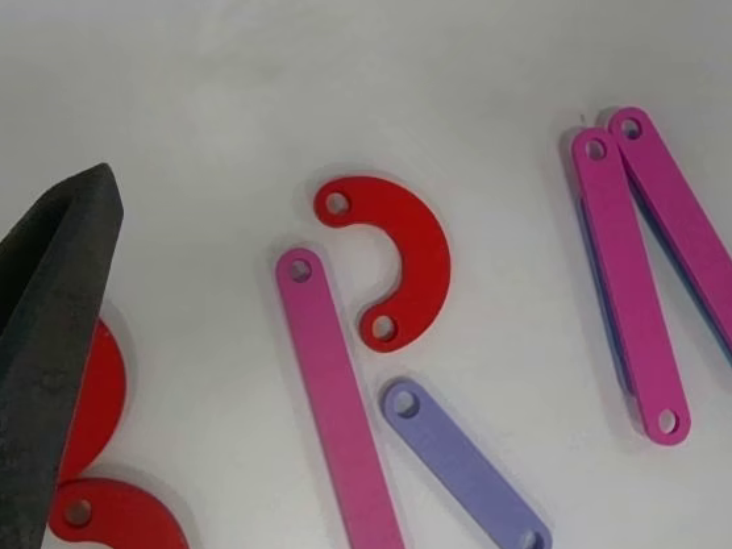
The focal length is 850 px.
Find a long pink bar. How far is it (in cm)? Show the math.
Position in the image: (604, 192)
Edges: (586, 129), (669, 443)
Span in pixels = sqrt((669 - 586)**2 + (443 - 129)**2) = 325 px
Real span ~ 13.0 cm
Depth = focal length * real span / span in pixels = 850 * 13.0 / 325 = 34.0 cm
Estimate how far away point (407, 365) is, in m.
0.326
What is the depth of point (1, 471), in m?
0.082
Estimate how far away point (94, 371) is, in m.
0.293
